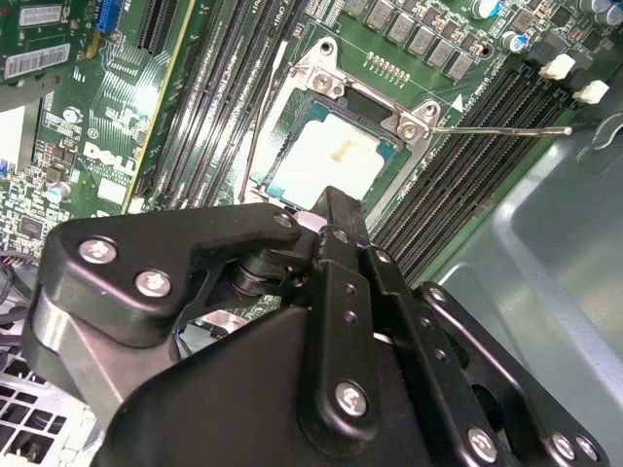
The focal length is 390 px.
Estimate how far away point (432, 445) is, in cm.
6.8
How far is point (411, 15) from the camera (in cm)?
16.0
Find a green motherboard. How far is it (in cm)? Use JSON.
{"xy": [182, 72], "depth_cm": 15.9}
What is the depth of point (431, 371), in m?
0.078
